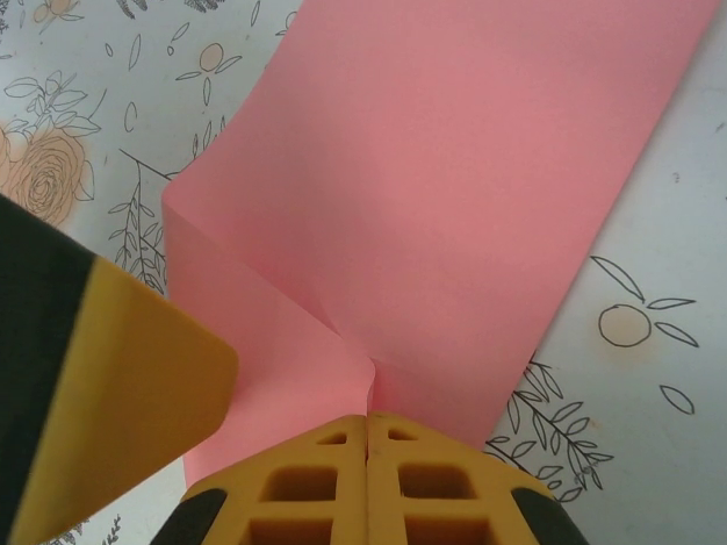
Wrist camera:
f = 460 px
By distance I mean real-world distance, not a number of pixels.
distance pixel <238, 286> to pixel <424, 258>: 5 centimeters
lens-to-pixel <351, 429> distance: 8 centimeters
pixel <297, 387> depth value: 10 centimeters
